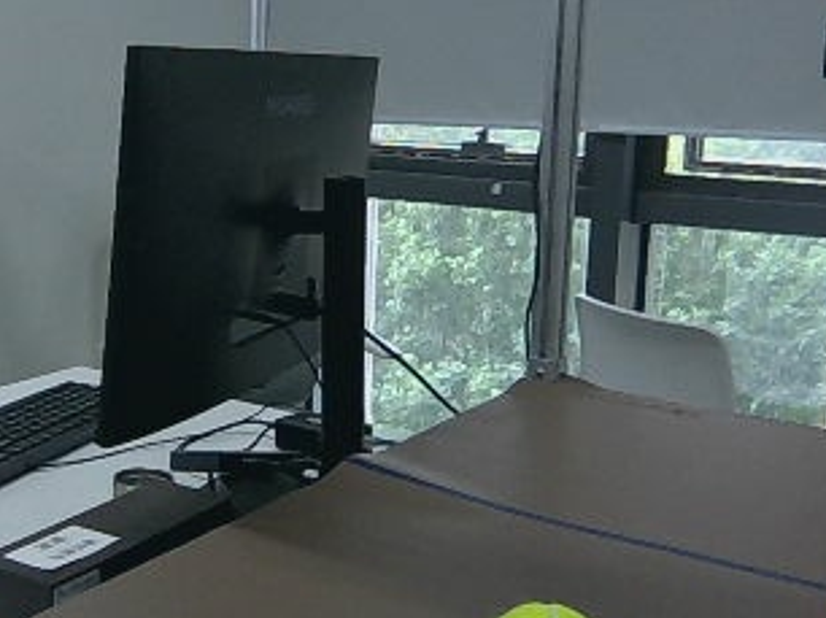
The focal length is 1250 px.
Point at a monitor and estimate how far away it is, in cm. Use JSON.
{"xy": [236, 282], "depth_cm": 112.9}
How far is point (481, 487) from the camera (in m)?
1.009
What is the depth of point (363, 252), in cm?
114.6
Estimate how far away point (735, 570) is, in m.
0.859
